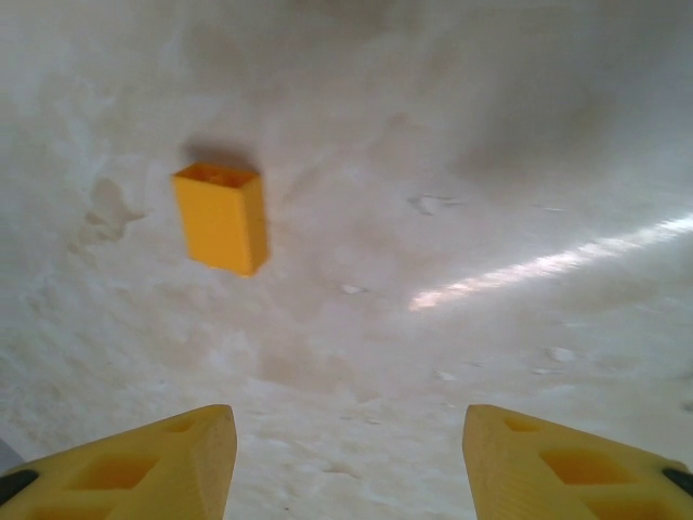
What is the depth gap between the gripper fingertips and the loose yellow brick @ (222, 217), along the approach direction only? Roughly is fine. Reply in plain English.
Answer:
Looking down the gripper's axis, the fingertips are behind the loose yellow brick @ (222, 217) by 83 mm.
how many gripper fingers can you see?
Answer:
there are two gripper fingers in view.
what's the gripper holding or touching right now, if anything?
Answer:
nothing
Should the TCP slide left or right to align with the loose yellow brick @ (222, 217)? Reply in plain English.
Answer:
To reach the loose yellow brick @ (222, 217), the hand has to go left.
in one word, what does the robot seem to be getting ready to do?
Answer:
grasping
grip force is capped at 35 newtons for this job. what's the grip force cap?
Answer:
35 newtons
